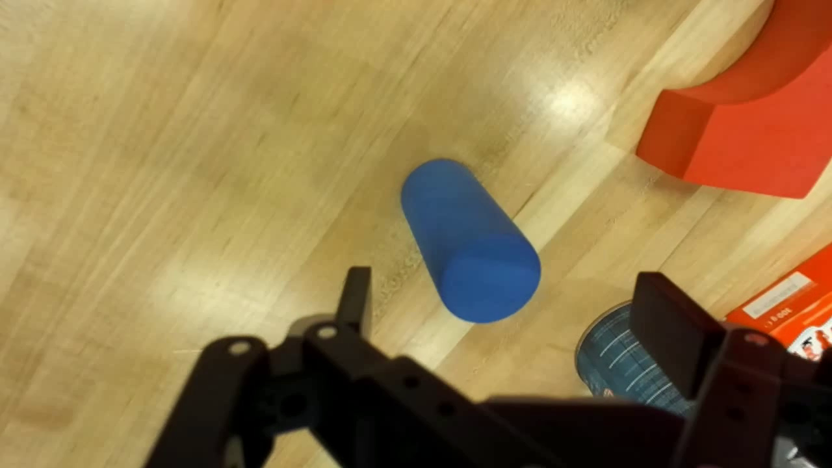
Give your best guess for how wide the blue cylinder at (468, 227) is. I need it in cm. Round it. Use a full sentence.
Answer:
To grasp the blue cylinder at (468, 227), the gripper must open about 4 centimeters.
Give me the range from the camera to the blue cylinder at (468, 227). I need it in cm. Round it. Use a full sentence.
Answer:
Relative to the camera, the blue cylinder at (468, 227) sits at a depth of 17 centimeters.
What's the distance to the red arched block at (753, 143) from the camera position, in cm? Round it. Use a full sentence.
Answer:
The red arched block at (753, 143) has a depth from the camera of 21 centimeters.
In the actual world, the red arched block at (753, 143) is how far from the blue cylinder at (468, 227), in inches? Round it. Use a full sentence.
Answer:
The distance of the red arched block at (753, 143) from the blue cylinder at (468, 227) is about 5 inches.
